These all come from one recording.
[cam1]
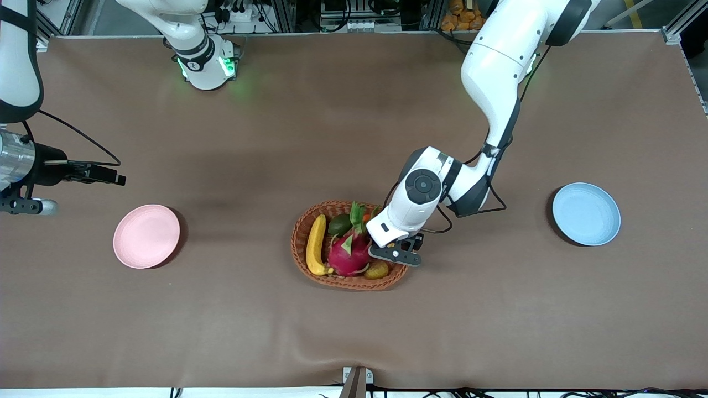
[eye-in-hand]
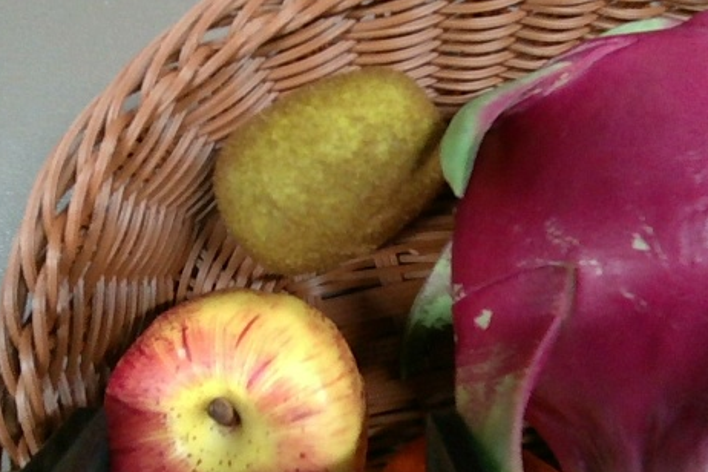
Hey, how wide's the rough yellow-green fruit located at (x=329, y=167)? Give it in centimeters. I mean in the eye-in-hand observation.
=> 6.4 cm.
